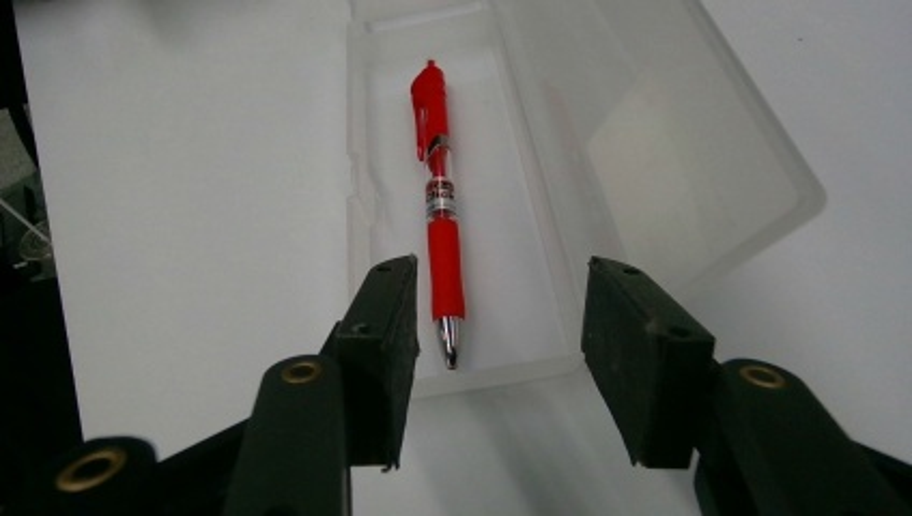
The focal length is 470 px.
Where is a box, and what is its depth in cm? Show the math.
Position in the image: (618, 183)
Edges: (351, 197), (822, 197)
Apparent size = 822 - 351 = 471 px
True size ≈ 18.1 cm
Depth = focal length × true size / apparent size = 470 × 18.1 / 471 = 18.1 cm
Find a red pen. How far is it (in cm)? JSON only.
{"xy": [429, 87], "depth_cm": 21.0}
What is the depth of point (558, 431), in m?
0.145
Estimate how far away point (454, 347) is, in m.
0.157
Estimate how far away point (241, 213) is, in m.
0.204
